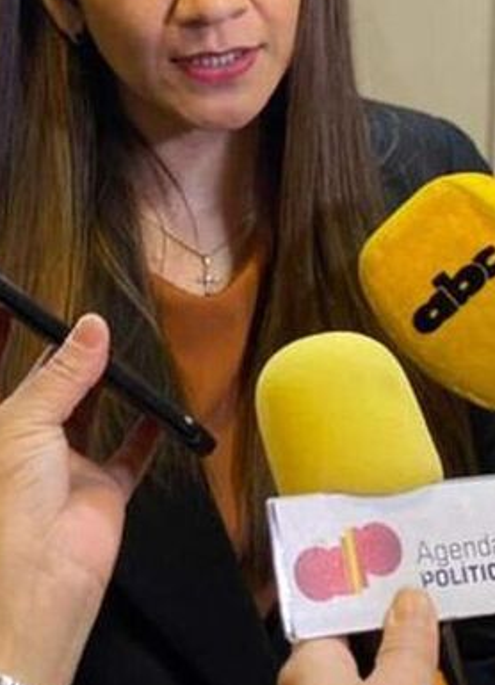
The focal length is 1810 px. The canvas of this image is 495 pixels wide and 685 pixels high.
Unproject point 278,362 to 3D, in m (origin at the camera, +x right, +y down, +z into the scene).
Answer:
(0.02, 0.01, 0.95)

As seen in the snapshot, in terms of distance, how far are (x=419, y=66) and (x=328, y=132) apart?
1.54 meters

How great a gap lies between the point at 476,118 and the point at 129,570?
1.66 metres

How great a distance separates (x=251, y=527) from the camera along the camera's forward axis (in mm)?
1218

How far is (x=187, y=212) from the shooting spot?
1309 millimetres

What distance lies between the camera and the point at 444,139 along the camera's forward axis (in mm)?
1391

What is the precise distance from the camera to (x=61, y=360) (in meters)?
0.85

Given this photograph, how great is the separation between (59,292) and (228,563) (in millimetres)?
214

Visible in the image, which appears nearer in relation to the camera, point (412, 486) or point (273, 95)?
point (412, 486)

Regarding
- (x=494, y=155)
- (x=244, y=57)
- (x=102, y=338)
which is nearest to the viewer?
(x=102, y=338)

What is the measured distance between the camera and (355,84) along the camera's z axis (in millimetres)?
1336

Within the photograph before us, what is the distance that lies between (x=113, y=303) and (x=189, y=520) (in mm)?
160

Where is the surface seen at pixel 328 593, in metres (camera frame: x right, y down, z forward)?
(0.04, 0.11, 0.84)

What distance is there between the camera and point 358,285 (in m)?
1.26

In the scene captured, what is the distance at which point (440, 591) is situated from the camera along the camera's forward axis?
0.87m

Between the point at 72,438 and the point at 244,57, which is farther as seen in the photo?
the point at 244,57

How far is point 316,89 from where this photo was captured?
129cm

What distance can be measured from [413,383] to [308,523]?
408 mm

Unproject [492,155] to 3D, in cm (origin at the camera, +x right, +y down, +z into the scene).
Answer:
(37, -28, 270)

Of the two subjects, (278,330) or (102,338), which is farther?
(278,330)

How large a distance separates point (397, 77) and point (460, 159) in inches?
57.6

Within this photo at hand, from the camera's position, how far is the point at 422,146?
4.50ft

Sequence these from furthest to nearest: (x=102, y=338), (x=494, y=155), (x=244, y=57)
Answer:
(x=494, y=155), (x=244, y=57), (x=102, y=338)
